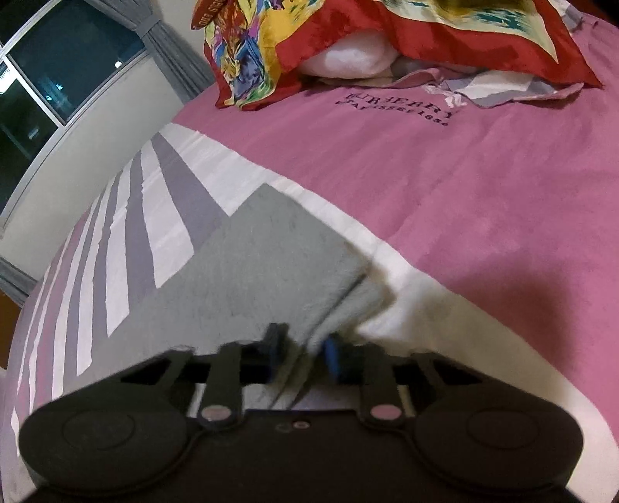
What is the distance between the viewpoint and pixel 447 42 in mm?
208

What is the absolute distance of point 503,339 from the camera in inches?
4.24

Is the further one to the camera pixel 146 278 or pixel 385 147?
pixel 146 278

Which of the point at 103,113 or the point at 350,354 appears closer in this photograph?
the point at 350,354

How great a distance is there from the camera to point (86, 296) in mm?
388

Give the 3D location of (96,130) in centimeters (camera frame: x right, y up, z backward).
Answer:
(-128.4, 85.7, -127.3)

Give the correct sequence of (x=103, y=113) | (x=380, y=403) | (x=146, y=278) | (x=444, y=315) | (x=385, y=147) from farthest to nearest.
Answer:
(x=103, y=113), (x=146, y=278), (x=385, y=147), (x=444, y=315), (x=380, y=403)

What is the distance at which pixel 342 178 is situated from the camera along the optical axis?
0.23 metres

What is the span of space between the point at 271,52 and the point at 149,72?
1.55 metres

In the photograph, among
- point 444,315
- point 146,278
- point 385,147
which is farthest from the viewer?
point 146,278

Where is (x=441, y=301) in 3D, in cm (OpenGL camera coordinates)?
(7.2, -1.8, -13.5)

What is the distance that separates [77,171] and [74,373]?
1705 millimetres

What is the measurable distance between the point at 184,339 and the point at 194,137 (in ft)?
1.67

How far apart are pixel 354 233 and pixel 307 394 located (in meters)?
0.11

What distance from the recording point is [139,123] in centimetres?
140.1

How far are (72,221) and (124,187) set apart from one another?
128.9 centimetres

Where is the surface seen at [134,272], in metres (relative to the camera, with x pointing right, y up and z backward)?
(-0.214, -0.006, -0.319)

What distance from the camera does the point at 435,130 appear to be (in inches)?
8.40

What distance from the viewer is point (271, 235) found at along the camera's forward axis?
0.21m

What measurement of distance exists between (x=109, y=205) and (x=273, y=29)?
65.0 cm

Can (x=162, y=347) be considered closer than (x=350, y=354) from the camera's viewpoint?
No

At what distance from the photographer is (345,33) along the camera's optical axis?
0.25m

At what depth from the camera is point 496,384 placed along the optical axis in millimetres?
60
